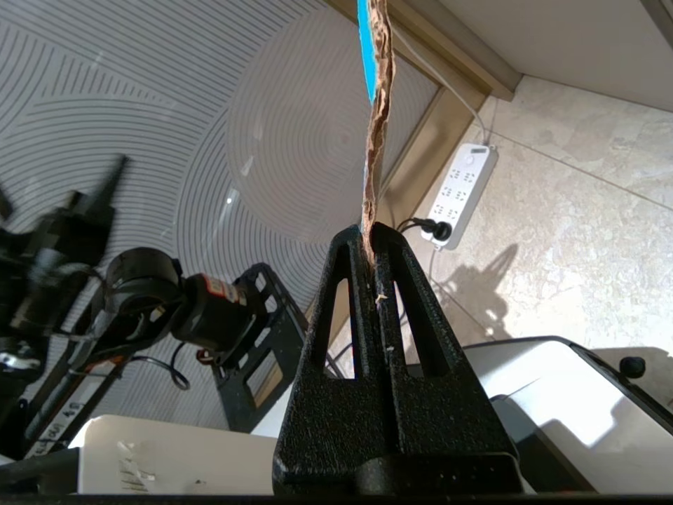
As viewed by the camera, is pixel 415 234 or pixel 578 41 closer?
pixel 578 41

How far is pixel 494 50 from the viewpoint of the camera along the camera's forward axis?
0.912 metres

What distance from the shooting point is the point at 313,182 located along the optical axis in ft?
3.318

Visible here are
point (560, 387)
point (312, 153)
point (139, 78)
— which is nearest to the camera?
point (560, 387)

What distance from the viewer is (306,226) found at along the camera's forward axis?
1064 mm

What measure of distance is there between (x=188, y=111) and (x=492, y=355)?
65.7 centimetres

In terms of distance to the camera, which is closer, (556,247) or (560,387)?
(560,387)

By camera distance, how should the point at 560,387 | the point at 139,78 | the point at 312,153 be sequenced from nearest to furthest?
1. the point at 560,387
2. the point at 139,78
3. the point at 312,153

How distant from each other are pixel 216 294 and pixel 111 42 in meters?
0.474

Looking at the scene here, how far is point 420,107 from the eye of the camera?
3.360 feet

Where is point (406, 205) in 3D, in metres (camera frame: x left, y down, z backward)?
(-0.170, -0.116, -1.139)

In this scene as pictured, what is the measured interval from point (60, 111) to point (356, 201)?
0.616 metres

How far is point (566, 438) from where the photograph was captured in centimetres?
47.3

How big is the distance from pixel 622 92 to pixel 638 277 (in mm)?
302

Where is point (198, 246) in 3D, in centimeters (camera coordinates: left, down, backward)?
(30.0, -1.3, -97.8)

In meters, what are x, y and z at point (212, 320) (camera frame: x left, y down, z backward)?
(0.156, 0.085, -0.567)

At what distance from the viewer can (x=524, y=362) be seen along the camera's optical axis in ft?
1.755

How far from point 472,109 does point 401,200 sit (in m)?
0.264

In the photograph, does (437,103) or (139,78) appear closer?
(139,78)

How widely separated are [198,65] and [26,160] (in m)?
0.334

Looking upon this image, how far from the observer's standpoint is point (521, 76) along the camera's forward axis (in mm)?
982

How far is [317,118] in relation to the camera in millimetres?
942

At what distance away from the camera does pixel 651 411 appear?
42.4cm
